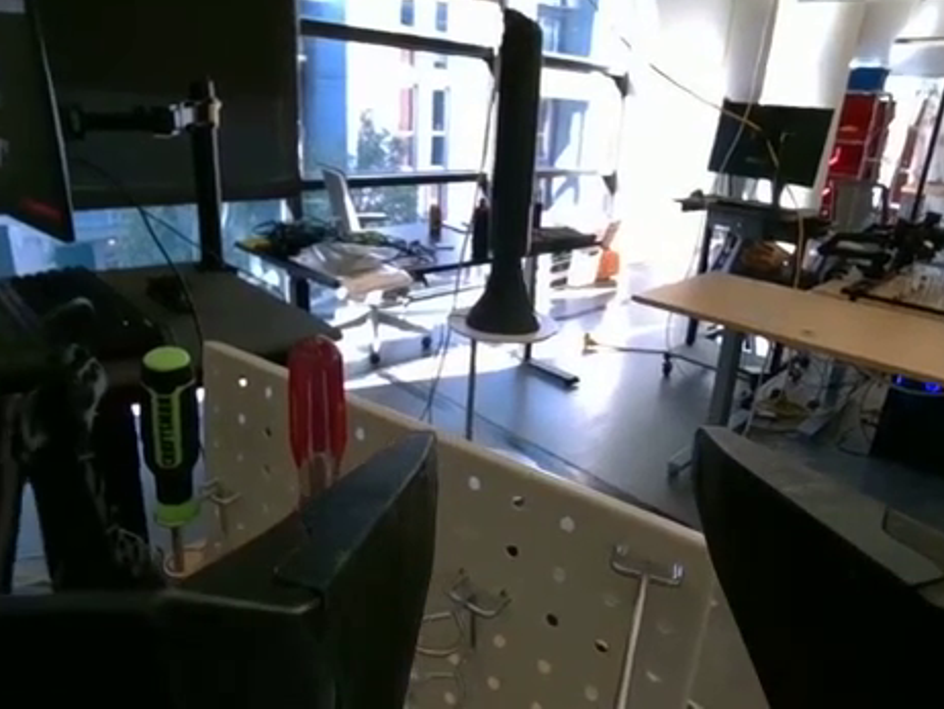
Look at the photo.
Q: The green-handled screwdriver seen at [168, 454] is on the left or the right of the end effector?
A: Left
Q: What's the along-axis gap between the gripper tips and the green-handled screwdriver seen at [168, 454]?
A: 0.217 m
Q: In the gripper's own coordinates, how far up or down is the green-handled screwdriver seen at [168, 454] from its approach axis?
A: Down by 0.127 m
